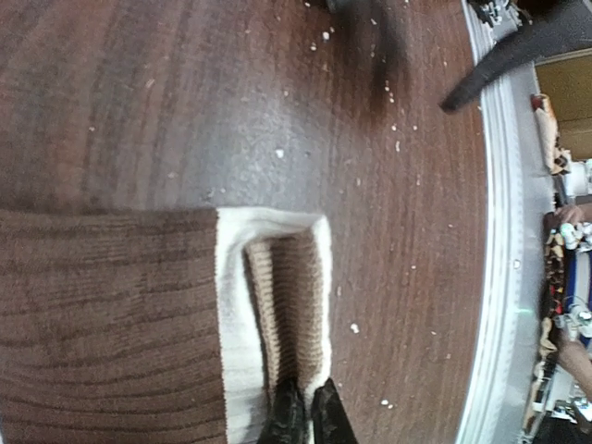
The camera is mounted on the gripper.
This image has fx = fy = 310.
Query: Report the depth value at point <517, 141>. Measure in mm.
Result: Roughly 312 millimetres from the viewpoint.
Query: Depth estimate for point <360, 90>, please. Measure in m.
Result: 0.125 metres from the camera.
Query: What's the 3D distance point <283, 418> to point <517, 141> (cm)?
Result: The distance is about 39.5 centimetres.
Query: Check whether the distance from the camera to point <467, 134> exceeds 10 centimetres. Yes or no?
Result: Yes.
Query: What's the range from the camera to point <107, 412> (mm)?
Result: Its depth is about 61 millimetres.
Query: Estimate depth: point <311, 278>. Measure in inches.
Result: Close to 3.4 inches.
